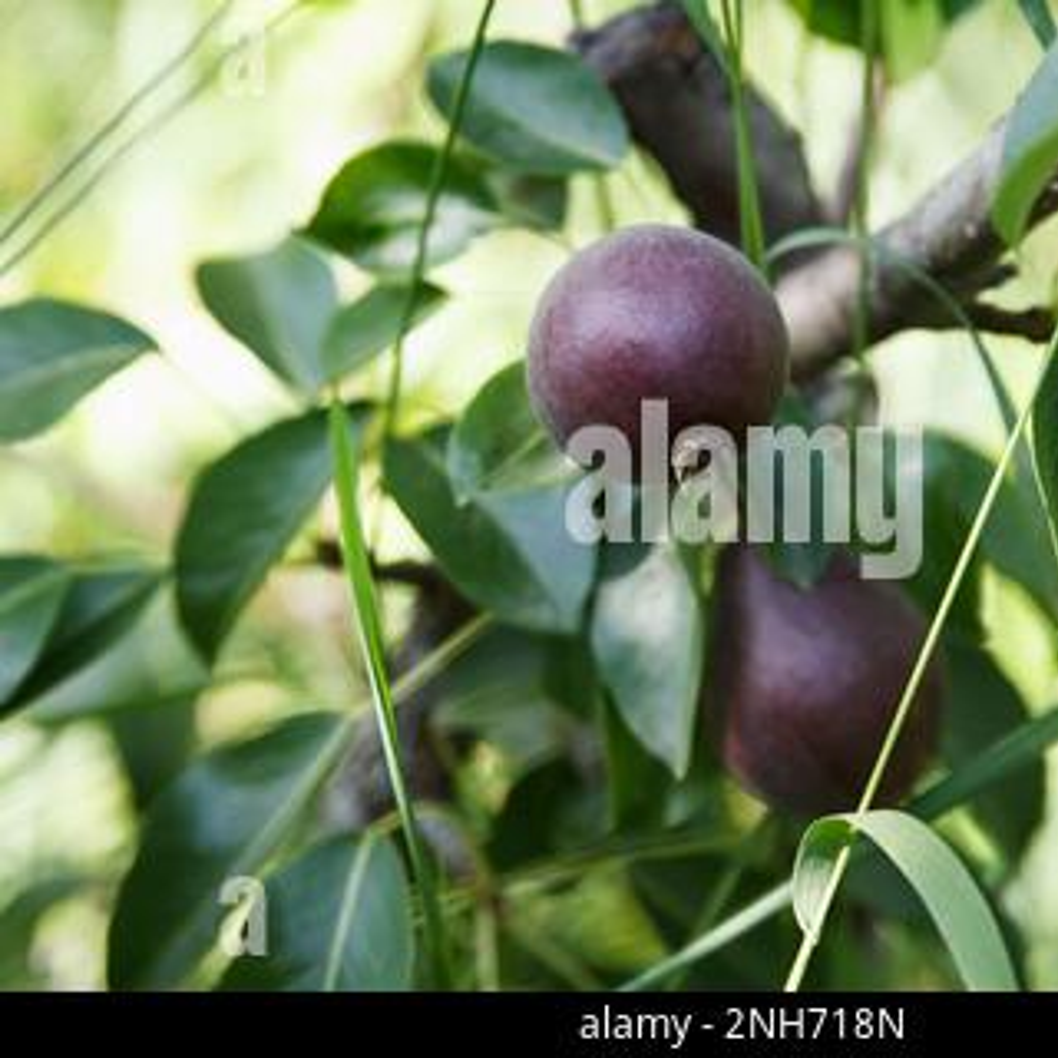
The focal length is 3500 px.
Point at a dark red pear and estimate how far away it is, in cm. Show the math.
Position in the image: (818, 686)
Edge pixels: (745, 547), (877, 801)
Apparent span = √((877 − 745)² + (801 − 547)²) = 286 px
Real span ≈ 7.5 cm
Depth = focal length × real span / apparent span = 3500 × 7.5 / 286 = 91.8 cm
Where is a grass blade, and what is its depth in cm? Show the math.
Position in the image: (378, 672)
Edge pixels: (332, 401), (438, 983)
Apparent span = √((438 − 332)² + (983 − 401)²) = 592 px
Real span ≈ 12.7 cm
Depth = focal length × real span / apparent span = 3500 × 12.7 / 592 = 75.1 cm
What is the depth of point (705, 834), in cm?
101.0
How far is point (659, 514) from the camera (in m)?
0.911
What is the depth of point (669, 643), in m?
0.889
